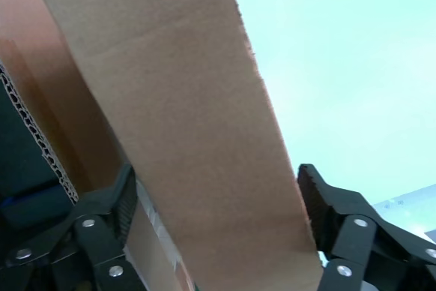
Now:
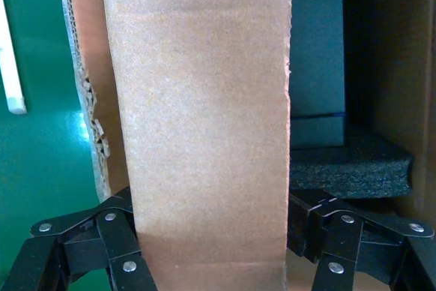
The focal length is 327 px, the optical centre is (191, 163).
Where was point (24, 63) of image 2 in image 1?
out of view
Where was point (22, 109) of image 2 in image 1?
out of view
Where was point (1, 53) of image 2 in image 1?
out of view
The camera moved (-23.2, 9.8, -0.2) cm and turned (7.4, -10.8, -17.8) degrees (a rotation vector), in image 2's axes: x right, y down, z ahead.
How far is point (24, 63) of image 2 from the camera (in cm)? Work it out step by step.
Match in image 1: out of view, so can't triangulate
Depth by eye ≈ 118.1 cm
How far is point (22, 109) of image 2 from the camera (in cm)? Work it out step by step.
Match in image 1: out of view, so can't triangulate
Depth by eye ≈ 124.4 cm
